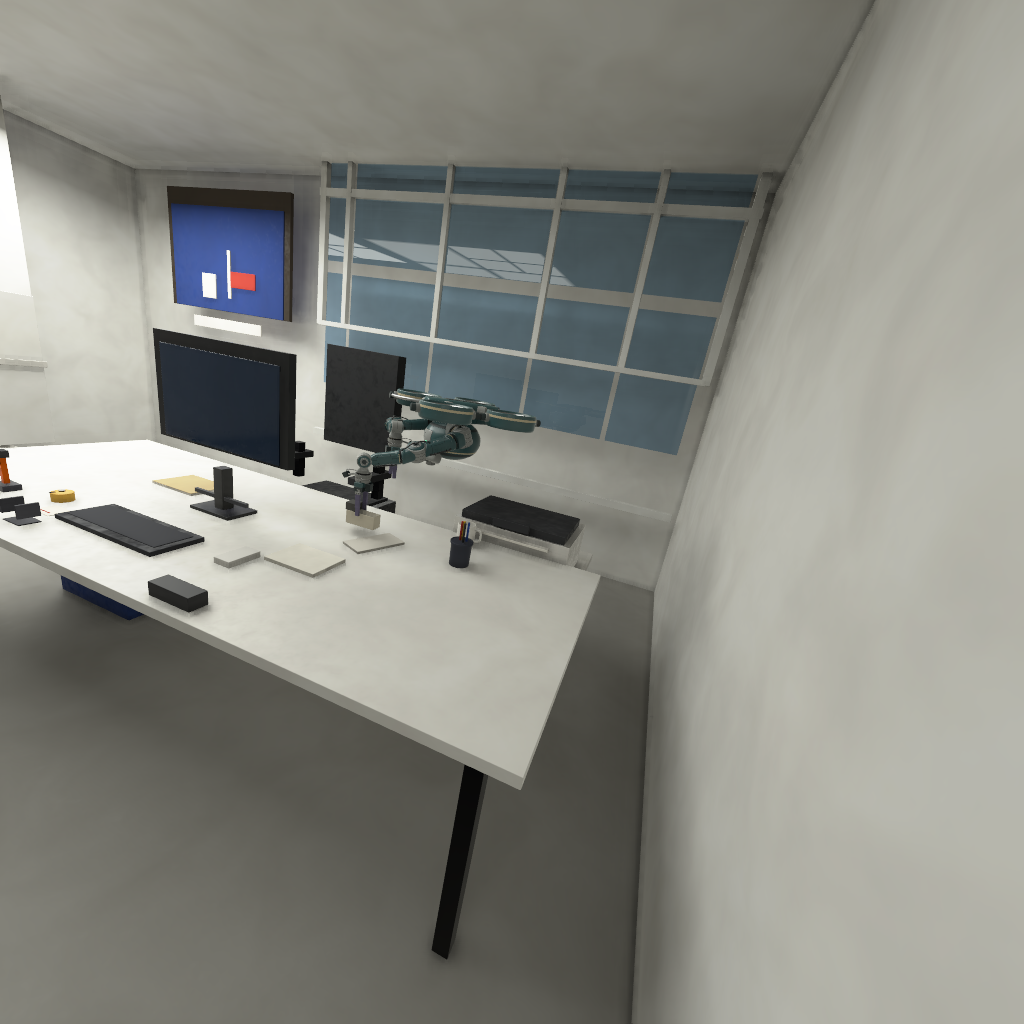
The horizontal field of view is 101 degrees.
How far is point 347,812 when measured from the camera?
146.5 cm

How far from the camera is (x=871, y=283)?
2.777 feet

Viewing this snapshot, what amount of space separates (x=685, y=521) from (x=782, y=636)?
83.31 inches

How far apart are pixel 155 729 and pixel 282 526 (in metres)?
0.907

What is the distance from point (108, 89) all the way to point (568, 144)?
3336mm

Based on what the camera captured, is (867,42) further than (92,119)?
No

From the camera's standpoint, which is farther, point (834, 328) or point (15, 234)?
point (15, 234)

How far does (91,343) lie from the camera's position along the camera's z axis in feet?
14.937

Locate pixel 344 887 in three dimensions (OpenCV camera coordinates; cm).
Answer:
(-50.5, 113.2, 125.8)

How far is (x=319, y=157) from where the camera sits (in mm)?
3459

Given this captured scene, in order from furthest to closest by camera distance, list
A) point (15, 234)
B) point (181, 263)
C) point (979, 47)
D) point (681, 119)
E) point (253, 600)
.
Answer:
point (181, 263), point (15, 234), point (681, 119), point (253, 600), point (979, 47)

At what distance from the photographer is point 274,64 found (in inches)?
94.10

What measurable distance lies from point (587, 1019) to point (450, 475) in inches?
138.37

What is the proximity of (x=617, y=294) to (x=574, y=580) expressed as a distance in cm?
251.6

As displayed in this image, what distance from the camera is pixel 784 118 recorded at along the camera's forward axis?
2.101 m

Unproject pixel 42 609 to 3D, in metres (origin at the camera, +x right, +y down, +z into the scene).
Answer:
(-2.430, 0.505, 2.160)

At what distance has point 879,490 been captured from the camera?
61.7 centimetres

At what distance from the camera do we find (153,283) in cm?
479.3

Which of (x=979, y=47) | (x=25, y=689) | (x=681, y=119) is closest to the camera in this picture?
(x=979, y=47)

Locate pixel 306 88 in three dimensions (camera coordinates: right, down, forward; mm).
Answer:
(-1261, -2598, 2560)

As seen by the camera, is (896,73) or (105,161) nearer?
(896,73)

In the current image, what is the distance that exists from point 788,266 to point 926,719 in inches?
75.41

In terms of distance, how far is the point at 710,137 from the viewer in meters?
2.344
